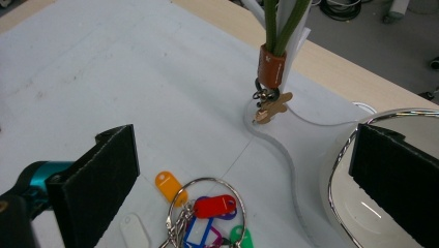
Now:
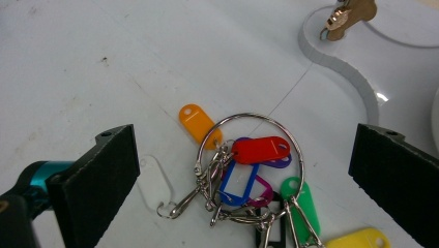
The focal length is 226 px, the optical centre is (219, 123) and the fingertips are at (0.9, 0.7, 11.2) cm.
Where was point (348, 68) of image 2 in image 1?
[276, 142]
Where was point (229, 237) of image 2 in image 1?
out of view
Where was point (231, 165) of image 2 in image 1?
[193, 219]
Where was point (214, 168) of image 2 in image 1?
[181, 223]
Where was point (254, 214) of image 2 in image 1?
out of view
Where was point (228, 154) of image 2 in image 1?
[191, 211]
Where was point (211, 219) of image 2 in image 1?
out of view
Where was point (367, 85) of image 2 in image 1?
[288, 154]
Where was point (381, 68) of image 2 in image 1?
[297, 142]
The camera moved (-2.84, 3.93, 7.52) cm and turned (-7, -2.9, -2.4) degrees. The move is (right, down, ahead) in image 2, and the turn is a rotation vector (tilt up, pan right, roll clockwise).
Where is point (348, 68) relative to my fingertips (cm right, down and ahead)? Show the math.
Match in image 1: (276, 142)
Lens distortion: small
Without the rotation = (276, 142) rotated by (7, 2.9, 2.4) degrees = (288, 117)
Parallax in x = 288 − 348 = -60 px
Pixels from centre = 288 − 219 = 69 px
Depth = (focal length × move right − pixels from centre × move ahead) / parallax = (226 × (-2.84) − 69 × 7.52) / (-60) = (-641.84 − 518.88) / (-60) = -1160.72 / (-60) = 19.3 cm
Right of the camera = (x − centre x) × depth / focal length = (348 − 219) × 19.3 / 226 = 11.0 cm
Down from the camera = (y − centre y) × depth / focal length = (68 − 123) × 19.3 / 226 = -4.7 cm
From the fingertips = (right, down, depth) − fingertips = (11.0, -4.7, 19.3) − (0.9, 0.7, 11.2) = (10.1, -5.4, 8.1) cm
If I closed now, would that point be between the fingertips? no
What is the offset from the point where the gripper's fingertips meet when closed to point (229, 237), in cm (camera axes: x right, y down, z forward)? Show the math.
Match in image 1: out of view, so can't triangulate
Depth ≈ 17.0 cm
Right of the camera = (x − centre x) × depth / focal length = (229 − 219) × 17.0 / 226 = 0.8 cm
Down from the camera = (y − centre y) × depth / focal length = (237 − 123) × 17.0 / 226 = 8.6 cm
From the fingertips = (right, down, depth) − fingertips = (0.8, 8.6, 17.0) − (0.9, 0.7, 11.2) = (-0.1, 7.9, 5.8) cm
If I closed now, would that point be between the fingertips? no
